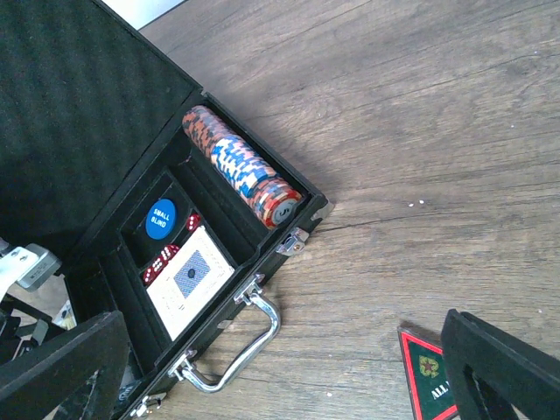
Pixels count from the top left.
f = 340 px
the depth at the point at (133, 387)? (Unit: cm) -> 30.9 cm.
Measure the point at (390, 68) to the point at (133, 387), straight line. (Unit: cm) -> 37.5 cm.
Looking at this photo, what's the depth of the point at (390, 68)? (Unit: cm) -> 31.1 cm.
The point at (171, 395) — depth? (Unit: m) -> 0.327 m.
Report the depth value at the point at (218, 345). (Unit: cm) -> 31.6 cm.
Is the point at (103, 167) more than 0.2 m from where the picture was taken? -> Yes.
